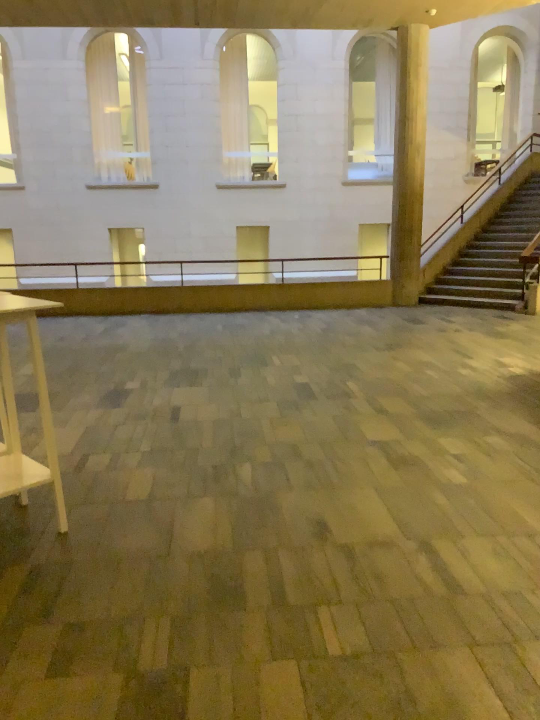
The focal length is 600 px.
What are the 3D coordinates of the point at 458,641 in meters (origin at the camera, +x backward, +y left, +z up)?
(-2.23, -0.70, -1.07)

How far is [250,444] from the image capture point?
422 centimetres

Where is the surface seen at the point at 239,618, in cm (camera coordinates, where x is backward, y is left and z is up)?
(-238, 12, -105)

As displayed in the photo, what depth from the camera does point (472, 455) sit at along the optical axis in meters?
3.96

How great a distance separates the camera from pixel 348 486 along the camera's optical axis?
3539mm

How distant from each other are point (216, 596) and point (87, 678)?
616 millimetres

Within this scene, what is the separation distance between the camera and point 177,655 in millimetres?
2182

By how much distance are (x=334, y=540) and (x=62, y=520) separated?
1.37m

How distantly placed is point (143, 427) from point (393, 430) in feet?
6.14

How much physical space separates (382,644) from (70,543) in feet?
5.19

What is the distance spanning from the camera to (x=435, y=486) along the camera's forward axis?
3.52m

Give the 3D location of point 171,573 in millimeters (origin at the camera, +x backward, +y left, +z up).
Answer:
(-2689, 435, -991)

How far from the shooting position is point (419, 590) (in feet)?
8.32

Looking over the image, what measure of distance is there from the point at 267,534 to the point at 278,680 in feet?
3.23

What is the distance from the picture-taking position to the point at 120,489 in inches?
139

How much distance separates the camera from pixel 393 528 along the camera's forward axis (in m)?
3.05

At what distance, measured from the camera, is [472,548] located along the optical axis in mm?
2863
